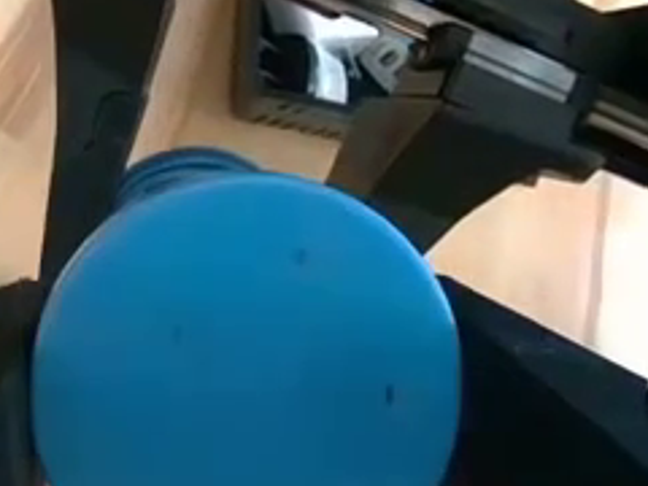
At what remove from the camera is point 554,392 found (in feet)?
0.260

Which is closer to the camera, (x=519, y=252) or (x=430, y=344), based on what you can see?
(x=430, y=344)

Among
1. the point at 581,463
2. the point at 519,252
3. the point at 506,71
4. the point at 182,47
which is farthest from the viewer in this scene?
the point at 519,252

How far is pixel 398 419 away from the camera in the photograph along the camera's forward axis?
0.300ft

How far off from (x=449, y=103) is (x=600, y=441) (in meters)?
0.086

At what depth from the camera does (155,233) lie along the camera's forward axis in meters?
0.084

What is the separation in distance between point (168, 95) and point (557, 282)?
20.1cm

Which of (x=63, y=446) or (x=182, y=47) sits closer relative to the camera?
(x=63, y=446)

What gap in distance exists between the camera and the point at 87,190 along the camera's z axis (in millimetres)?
144

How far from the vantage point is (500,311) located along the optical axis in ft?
0.329

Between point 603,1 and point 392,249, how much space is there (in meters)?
0.450

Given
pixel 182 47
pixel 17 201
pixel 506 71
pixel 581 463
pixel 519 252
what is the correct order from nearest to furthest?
pixel 581 463 → pixel 506 71 → pixel 17 201 → pixel 182 47 → pixel 519 252

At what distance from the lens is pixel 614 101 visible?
161 millimetres

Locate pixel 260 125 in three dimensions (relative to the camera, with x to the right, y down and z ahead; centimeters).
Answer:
(-2.8, -5.1, 37.6)

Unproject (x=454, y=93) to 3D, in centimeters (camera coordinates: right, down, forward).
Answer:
(2.1, -2.5, 15.0)

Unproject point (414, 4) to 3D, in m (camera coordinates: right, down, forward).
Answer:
(0.015, -0.042, 0.155)

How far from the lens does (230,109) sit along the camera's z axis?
37.2 cm

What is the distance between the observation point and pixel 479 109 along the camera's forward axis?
0.150 meters

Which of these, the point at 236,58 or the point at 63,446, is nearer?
the point at 63,446

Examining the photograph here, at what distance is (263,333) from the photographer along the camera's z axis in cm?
8.8

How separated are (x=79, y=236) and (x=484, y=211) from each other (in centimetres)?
30.0
